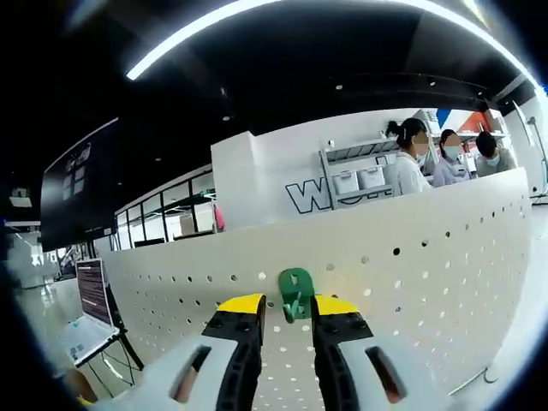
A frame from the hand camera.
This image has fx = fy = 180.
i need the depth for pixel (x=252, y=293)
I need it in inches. About 5.3in.
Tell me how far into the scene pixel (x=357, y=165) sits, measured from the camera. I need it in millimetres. Roughly 2546mm.
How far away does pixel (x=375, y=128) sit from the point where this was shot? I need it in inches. Depth: 93.2in.
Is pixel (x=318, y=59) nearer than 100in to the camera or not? yes
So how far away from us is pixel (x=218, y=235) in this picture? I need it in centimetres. 14.0cm.
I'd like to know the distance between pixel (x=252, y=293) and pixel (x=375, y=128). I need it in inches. That's roughly 117.2in.
